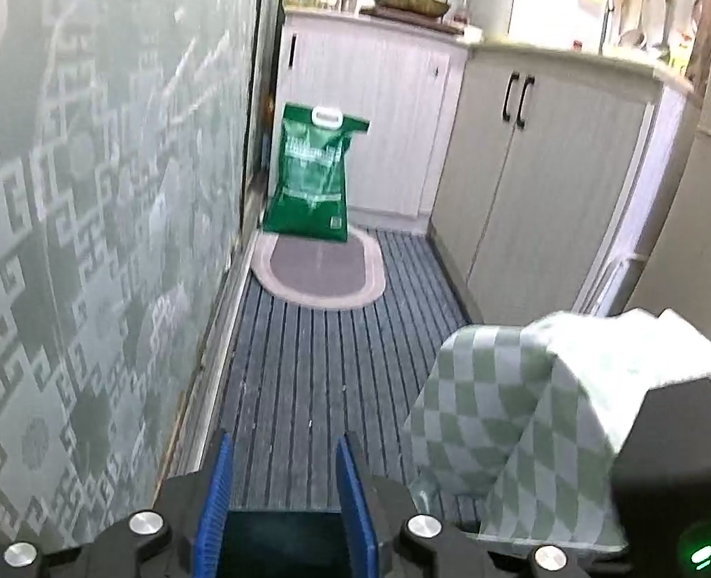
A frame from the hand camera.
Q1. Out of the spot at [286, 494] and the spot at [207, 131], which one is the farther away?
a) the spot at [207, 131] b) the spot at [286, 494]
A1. b)

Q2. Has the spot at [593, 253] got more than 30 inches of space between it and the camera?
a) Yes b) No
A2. b)

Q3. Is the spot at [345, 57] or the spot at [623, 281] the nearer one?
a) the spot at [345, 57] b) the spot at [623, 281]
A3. b)

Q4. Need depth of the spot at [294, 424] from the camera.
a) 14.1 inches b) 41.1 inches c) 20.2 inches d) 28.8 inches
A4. d)

